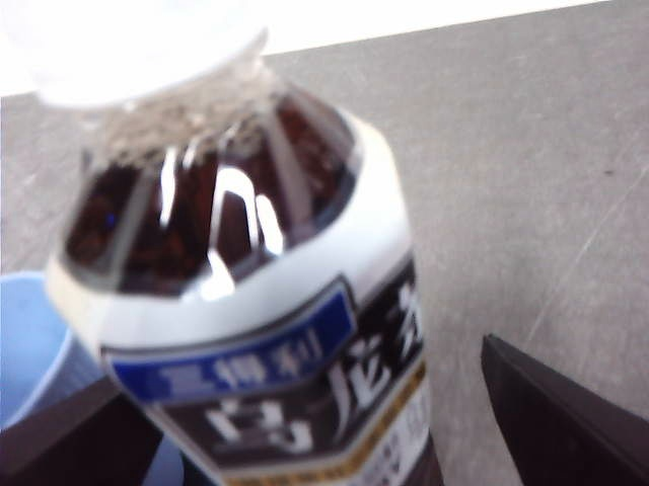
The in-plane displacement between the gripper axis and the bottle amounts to 14mm left and 48mm up.
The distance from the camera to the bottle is 58mm.
